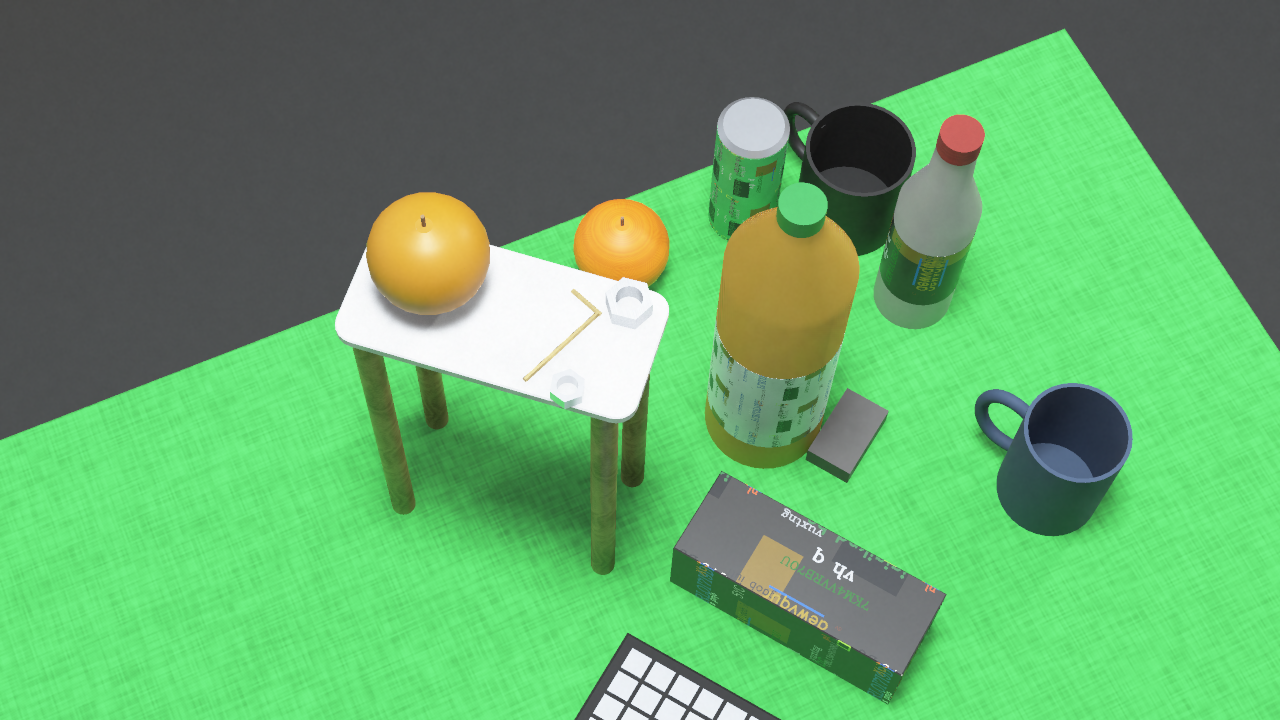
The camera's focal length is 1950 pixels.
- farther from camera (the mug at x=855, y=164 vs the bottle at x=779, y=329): the mug
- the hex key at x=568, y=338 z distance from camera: 1.2 m
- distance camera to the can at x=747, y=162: 1.4 m
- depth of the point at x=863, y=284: 1.5 m
